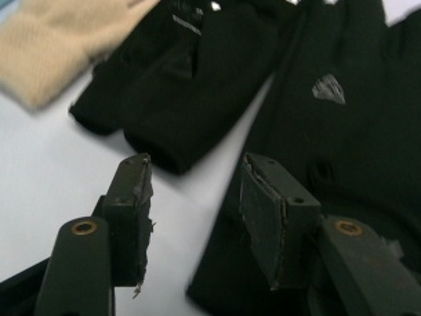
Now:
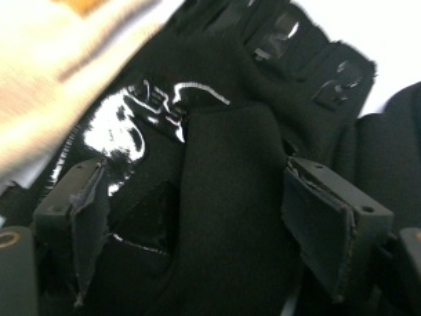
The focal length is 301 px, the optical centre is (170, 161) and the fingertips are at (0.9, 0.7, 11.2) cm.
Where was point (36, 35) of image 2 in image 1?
out of view
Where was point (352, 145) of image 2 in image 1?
[304, 18]
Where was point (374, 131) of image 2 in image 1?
[320, 10]
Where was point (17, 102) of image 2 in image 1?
[104, 16]
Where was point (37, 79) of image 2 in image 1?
[116, 4]
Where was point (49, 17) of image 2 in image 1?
out of view
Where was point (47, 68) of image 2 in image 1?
out of view
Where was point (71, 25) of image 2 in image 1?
out of view
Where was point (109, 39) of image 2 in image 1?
out of view
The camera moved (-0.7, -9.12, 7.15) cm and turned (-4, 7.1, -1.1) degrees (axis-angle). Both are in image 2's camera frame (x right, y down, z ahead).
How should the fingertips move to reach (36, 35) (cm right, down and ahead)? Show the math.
Match in image 1: out of view, so can't triangulate
Depth by eye ≈ 12.9 cm
Right of the camera = (x - centre x) · depth / focal length = (36 - 170) · 12.9 / 301 = -5.7 cm
Down from the camera = (y - centre y) · depth / focal length = (35 - 161) · 12.9 / 301 = -5.4 cm
From the fingertips = (right, down, depth) - fingertips = (-5.7, -5.4, 12.9) - (0.9, 0.7, 11.2) = (-6.6, -6.1, 1.7) cm
Between the fingers? no
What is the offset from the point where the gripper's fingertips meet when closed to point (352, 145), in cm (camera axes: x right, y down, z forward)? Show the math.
Match in image 1: (304, 18)
Lens distortion: small
Without the rotation = (304, 18) rotated by (4, -7.1, 1.1) degrees = (268, 1)
Shift in y = 1 - 145 = -144 px
Pixels from centre = 1 - 161 = -160 px
Depth = (focal length · move down - pixels from centre · move ahead) / shift = (301 · (-9.12) - (-160) · 7.15) / (-144) = (-2745.12 - (-1144)) / (-144) = -1601.12 / (-144) = 11.1 cm
Right of the camera = (x - centre x) · depth / focal length = (352 - 170) · 11.1 / 301 = 6.7 cm
Down from the camera = (y - centre y) · depth / focal length = (145 - 161) · 11.1 / 301 = -0.6 cm
From the fingertips = (right, down, depth) - fingertips = (6.7, -0.6, 11.1) - (0.9, 0.7, 11.2) = (5.8, -1.3, -0.1) cm
Between the fingers? no
